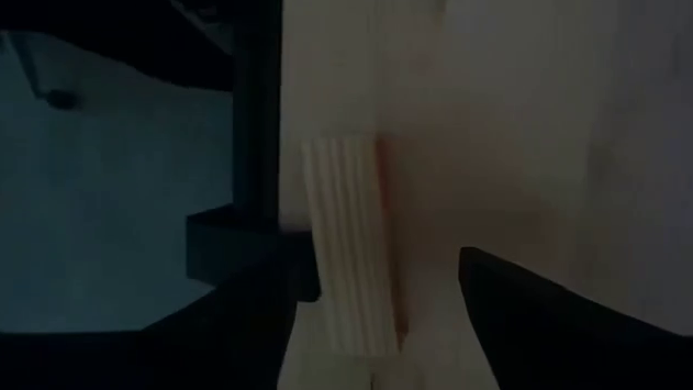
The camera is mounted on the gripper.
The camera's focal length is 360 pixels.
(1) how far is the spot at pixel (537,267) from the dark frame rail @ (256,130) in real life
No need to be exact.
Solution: 115 mm.
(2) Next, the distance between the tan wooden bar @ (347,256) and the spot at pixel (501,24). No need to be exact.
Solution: 92 mm.
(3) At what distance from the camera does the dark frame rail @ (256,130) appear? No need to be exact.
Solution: 142 mm.
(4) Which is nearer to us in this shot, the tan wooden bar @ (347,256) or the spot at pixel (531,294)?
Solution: The spot at pixel (531,294).
